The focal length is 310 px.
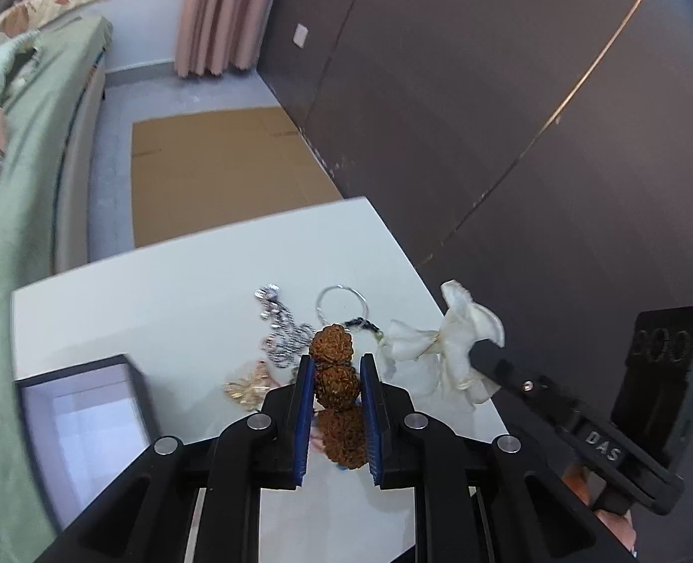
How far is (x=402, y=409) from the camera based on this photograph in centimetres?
8.5

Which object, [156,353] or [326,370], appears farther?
[156,353]

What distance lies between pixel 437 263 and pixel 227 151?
817mm

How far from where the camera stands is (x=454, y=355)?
16.6cm

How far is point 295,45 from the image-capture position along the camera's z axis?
39.87 inches

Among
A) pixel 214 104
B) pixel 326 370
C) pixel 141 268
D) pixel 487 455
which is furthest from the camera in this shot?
pixel 214 104

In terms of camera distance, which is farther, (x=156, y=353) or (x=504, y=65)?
(x=504, y=65)

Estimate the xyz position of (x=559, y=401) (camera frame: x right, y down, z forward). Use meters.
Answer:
(0.102, 0.056, 0.112)

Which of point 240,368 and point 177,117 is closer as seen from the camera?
point 240,368

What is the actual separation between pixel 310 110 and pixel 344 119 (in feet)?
0.762

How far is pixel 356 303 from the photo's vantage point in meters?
0.311

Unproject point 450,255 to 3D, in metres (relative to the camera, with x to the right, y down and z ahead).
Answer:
(0.261, -0.065, 0.737)

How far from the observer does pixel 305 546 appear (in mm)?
176

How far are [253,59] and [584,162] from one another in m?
1.590

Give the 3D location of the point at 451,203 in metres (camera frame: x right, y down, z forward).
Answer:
(0.254, -0.188, 0.693)

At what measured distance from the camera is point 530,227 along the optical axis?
1.768ft

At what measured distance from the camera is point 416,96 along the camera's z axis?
669mm

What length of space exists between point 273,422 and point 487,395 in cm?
14.0

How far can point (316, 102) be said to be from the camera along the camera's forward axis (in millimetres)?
1027

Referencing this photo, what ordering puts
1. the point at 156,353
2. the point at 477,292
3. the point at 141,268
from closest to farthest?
the point at 156,353 < the point at 141,268 < the point at 477,292

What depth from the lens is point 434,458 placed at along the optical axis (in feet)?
0.205

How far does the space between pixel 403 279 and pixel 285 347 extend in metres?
0.157

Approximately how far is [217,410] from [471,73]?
750mm
